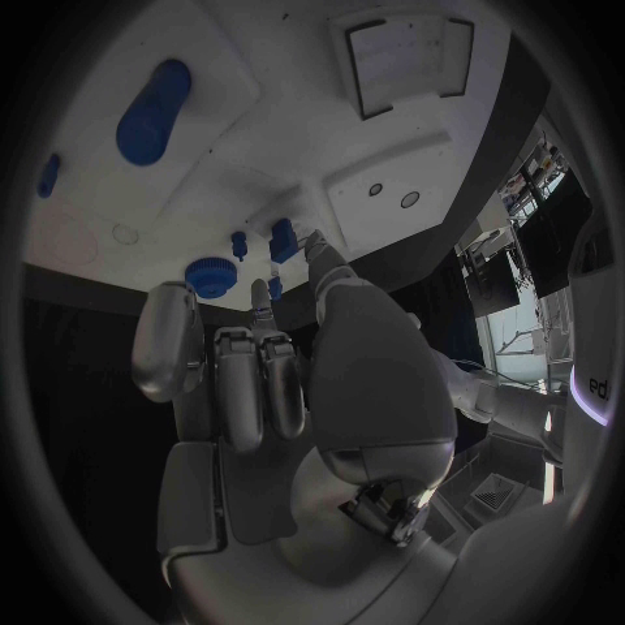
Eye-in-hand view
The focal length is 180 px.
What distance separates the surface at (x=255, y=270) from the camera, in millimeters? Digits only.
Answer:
214
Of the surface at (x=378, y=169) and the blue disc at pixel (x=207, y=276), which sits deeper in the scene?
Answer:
blue disc at pixel (x=207, y=276)
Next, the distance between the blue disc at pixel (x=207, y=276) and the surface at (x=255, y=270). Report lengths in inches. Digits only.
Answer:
2.5
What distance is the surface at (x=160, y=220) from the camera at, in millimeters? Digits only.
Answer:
100
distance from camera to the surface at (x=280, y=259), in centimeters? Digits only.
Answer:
14.1
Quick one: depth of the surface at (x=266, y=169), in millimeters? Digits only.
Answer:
101
